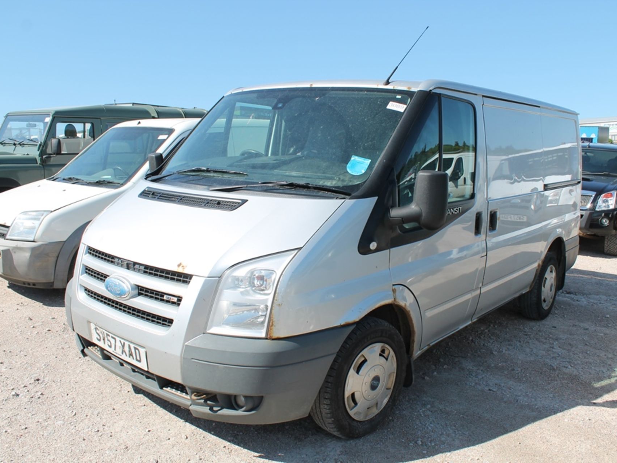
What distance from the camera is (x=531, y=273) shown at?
204 inches

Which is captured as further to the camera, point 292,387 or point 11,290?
point 11,290

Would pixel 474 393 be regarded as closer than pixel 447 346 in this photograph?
Yes

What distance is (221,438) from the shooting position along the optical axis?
3.21 meters

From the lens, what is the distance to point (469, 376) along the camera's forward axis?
423 cm

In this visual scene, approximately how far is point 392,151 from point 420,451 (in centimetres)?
174

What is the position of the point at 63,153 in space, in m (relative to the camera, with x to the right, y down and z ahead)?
(-3.65, -1.16, 8.26)

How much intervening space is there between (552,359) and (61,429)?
150 inches

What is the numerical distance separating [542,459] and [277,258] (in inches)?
76.2

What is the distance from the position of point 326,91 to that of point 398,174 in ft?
2.93

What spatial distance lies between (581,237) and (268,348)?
9.69 meters

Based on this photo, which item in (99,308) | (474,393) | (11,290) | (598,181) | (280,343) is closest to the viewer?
(280,343)

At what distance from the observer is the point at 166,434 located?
3239mm

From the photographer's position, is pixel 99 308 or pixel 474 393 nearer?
pixel 99 308

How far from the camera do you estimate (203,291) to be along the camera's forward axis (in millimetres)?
2747

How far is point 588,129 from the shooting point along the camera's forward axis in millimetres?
32326

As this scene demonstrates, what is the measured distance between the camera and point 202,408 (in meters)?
2.82

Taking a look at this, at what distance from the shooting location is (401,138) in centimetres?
327

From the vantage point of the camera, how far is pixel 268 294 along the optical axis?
2712mm

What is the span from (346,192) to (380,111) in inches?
27.2

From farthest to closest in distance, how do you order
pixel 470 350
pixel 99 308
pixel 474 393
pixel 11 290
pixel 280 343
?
1. pixel 11 290
2. pixel 470 350
3. pixel 474 393
4. pixel 99 308
5. pixel 280 343

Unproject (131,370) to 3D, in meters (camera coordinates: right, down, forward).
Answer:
(-1.00, 0.78, 3.13)

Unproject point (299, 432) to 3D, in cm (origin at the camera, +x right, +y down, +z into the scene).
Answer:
(-5, 120, 330)
